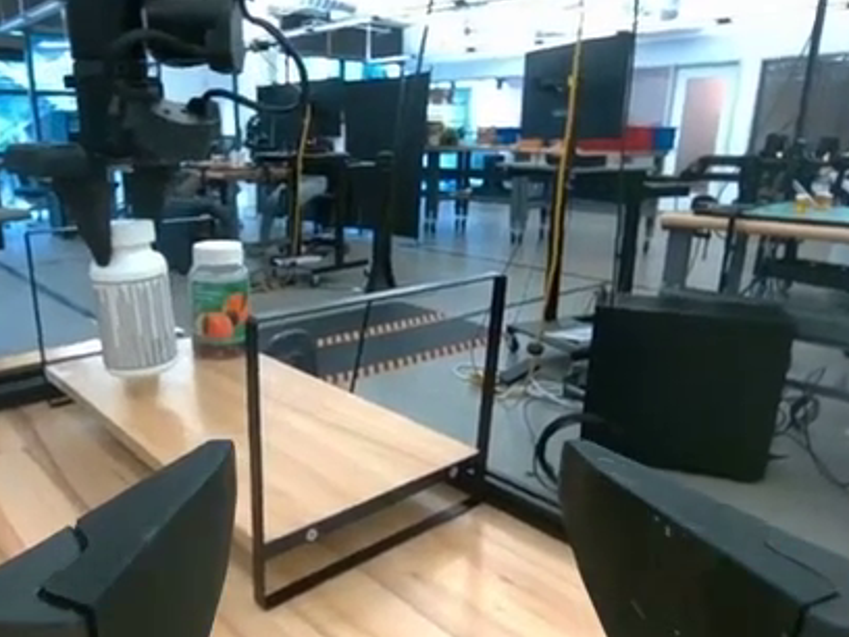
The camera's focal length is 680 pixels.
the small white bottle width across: 6 centimeters.
